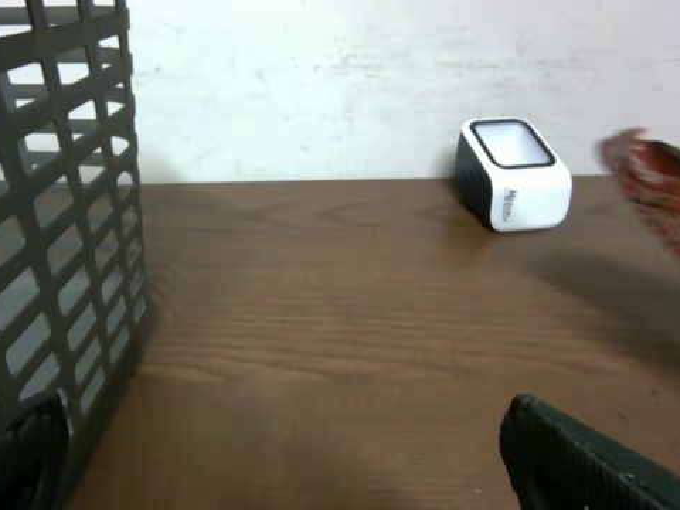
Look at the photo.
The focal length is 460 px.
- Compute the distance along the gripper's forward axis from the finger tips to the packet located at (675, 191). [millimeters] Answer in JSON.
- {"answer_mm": 177}
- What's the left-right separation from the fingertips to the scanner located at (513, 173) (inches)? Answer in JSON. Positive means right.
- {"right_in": 9.1}
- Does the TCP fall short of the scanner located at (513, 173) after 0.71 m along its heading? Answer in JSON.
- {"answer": false}
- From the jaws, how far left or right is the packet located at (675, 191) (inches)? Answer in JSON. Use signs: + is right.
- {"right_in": 8.8}
